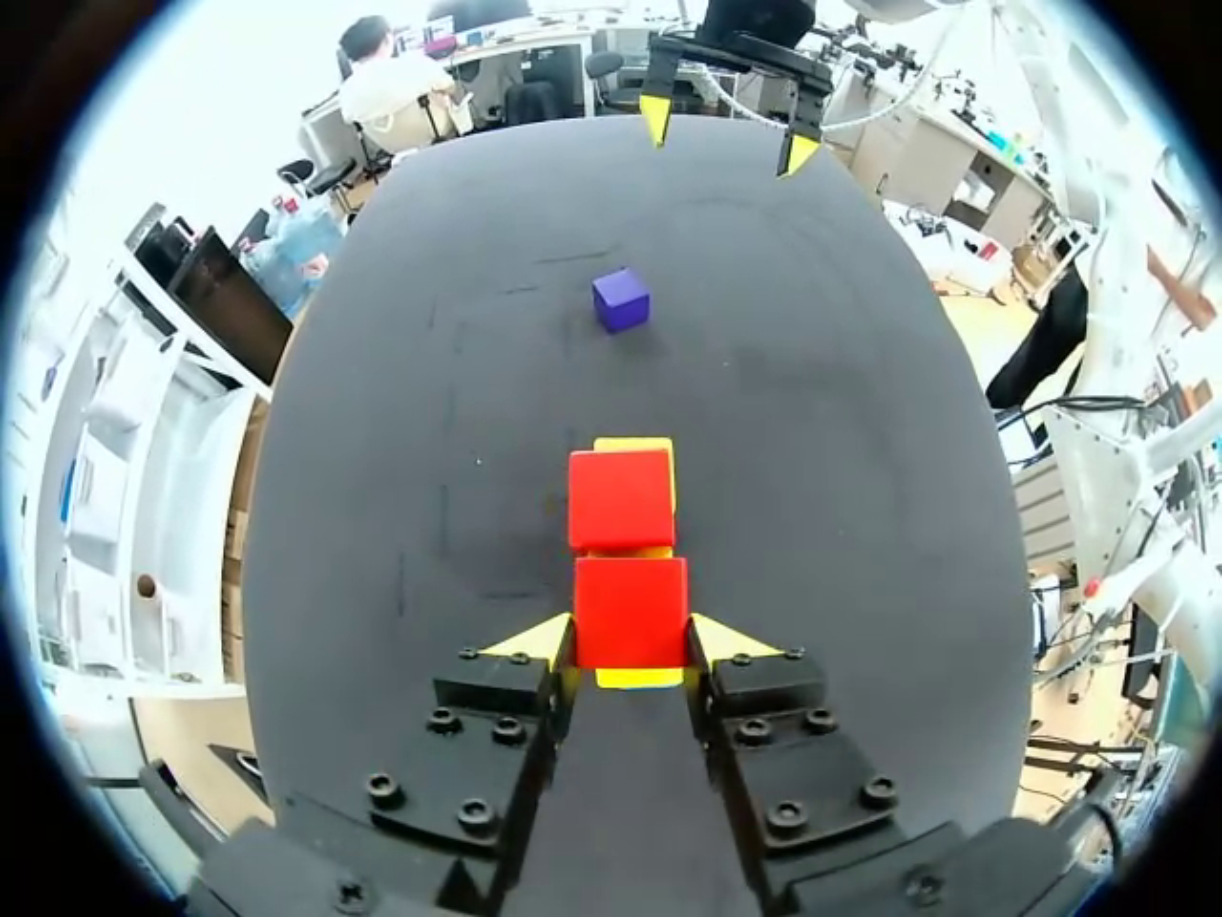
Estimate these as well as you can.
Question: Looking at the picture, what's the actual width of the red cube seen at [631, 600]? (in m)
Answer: roughly 0.030 meters

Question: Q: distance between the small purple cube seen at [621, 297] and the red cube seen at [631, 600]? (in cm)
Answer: Somewhere around 22.1 centimeters.

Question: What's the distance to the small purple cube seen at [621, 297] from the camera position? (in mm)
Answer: I'd say 260 millimeters.

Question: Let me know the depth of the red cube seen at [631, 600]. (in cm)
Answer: About 10.1 centimeters.

